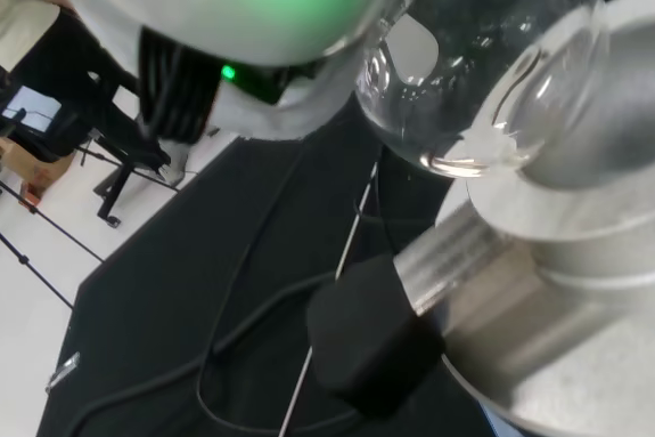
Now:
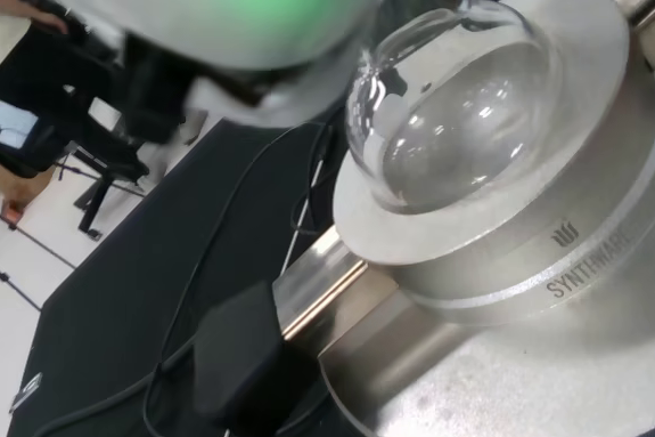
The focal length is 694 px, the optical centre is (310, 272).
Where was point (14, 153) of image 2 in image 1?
[38, 136]
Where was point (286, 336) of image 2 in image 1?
[418, 310]
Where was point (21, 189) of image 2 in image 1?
[40, 174]
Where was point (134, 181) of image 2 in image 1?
[156, 170]
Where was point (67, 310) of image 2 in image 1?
[108, 291]
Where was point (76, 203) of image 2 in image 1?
[96, 189]
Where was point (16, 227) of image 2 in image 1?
[36, 210]
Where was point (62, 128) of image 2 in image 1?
[85, 115]
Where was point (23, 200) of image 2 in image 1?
[42, 184]
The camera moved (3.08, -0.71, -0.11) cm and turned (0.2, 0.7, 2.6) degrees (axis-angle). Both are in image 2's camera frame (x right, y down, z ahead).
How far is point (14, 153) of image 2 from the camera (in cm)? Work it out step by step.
Match in image 1: (38, 136)
Lens distortion: small
Without the rotation = (38, 136) rotated by (-0.2, -0.7, -2.6) degrees = (22, 151)
Disparity in x = 22 − 14 = 8 px, too small to triangulate
Estimated depth ≈ 312.9 cm
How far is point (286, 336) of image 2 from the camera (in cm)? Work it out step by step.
Match in image 1: (418, 310)
Lens distortion: small
Without the rotation = (418, 310) rotated by (-0.2, -0.7, -2.6) degrees = (411, 308)
Disparity in x = 411 − 286 = 125 px
Pixels from centre = 411 − 310 = 101 px
Depth = (focal length × move right − pixels from centre × move ahead) ÷ disparity = (694 × 3.08 − 101 × (-0.11)) ÷ 125 = (2137.52 − (-11.11)) ÷ 125 = 2148.63 ÷ 125 = 17.2 cm
